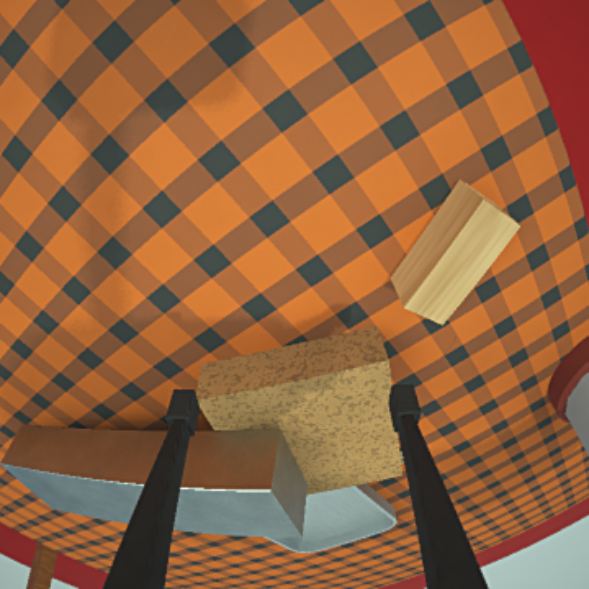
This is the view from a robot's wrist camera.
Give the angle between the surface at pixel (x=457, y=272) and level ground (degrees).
0
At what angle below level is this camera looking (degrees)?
56
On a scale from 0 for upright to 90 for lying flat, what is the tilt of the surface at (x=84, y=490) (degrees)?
81
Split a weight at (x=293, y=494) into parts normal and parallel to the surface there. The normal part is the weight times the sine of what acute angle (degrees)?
9
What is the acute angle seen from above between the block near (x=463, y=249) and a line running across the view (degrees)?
63
